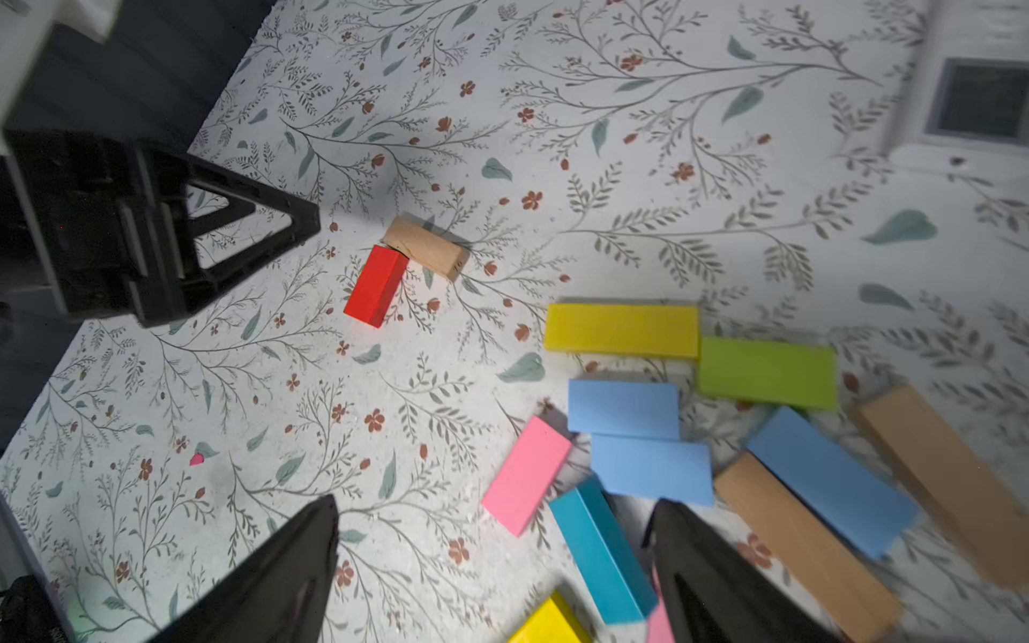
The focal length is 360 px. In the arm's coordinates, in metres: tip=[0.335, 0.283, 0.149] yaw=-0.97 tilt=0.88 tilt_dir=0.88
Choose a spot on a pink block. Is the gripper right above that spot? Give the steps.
Pink block: pixel (526, 475)
Going straight down, the gripper lands at: (566, 492)
Offset right in the picture ≈ -0.025 m
Offset up in the picture ≈ 0.009 m
Picture right, in the arm's axes = (cos(yaw), sin(yaw)) = (cos(-0.97), sin(-0.97)) = (0.565, -0.825)
Picture up, in the arm's axes = (-sin(yaw), cos(yaw)) = (0.825, 0.565)
Move = offset right × picture right + offset up × picture up = -0.025 × (0.565, -0.825) + 0.009 × (0.825, 0.565) = (-0.007, 0.026) m
Goal = tip + move = (0.335, 0.283) + (-0.007, 0.026) = (0.328, 0.309) m
Length of the move = √((-0.007)² + 0.026²) = 0.027 m
Lined up (within 0.02 m)? 0.027 ≥ 0.02, so no
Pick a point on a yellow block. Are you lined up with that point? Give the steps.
Yellow block: pixel (620, 331)
Going straight down, the gripper lands at: (566, 492)
Offset right in the picture ≈ 0.037 m
Offset up in the picture ≈ 0.085 m
Picture right, in the arm's axes = (cos(yaw), sin(yaw)) = (cos(-0.97), sin(-0.97)) = (0.565, -0.825)
Picture up, in the arm's axes = (-sin(yaw), cos(yaw)) = (0.825, 0.565)
Move = offset right × picture right + offset up × picture up = 0.037 × (0.565, -0.825) + 0.085 × (0.825, 0.565) = (0.091, 0.018) m
Goal = tip + move = (0.335, 0.283) + (0.091, 0.018) = (0.426, 0.301) m
Length of the move = √(0.091² + 0.018²) = 0.093 m
Lined up (within 0.02 m)? 0.093 ≥ 0.02, so no
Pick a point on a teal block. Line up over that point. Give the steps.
Teal block: pixel (602, 556)
Going straight down, the gripper lands at: (566, 492)
Offset right in the picture ≈ 0.016 m
Offset up in the picture ≈ -0.026 m
Picture right, in the arm's axes = (cos(yaw), sin(yaw)) = (cos(-0.97), sin(-0.97)) = (0.565, -0.825)
Picture up, in the arm's axes = (-sin(yaw), cos(yaw)) = (0.825, 0.565)
Move = offset right × picture right + offset up × picture up = 0.016 × (0.565, -0.825) + (-0.026) × (0.825, 0.565) = (-0.012, -0.028) m
Goal = tip + move = (0.335, 0.283) + (-0.012, -0.028) = (0.323, 0.255) m
Length of the move = √((-0.012)² + (-0.028)²) = 0.030 m
Lined up already (within 0.02 m)? 0.030 ≥ 0.02, so no
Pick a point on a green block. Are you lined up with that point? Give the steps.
Green block: pixel (767, 374)
Going straight down, the gripper lands at: (566, 492)
Offset right in the picture ≈ 0.108 m
Offset up in the picture ≈ 0.056 m
Picture right, in the arm's axes = (cos(yaw), sin(yaw)) = (cos(-0.97), sin(-0.97)) = (0.565, -0.825)
Picture up, in the arm's axes = (-sin(yaw), cos(yaw)) = (0.825, 0.565)
Move = offset right × picture right + offset up × picture up = 0.108 × (0.565, -0.825) + 0.056 × (0.825, 0.565) = (0.107, -0.057) m
Goal = tip + move = (0.335, 0.283) + (0.107, -0.057) = (0.442, 0.226) m
Length of the move = √(0.107² + (-0.057)²) = 0.121 m
Lined up (within 0.02 m)? 0.121 ≥ 0.02, so no
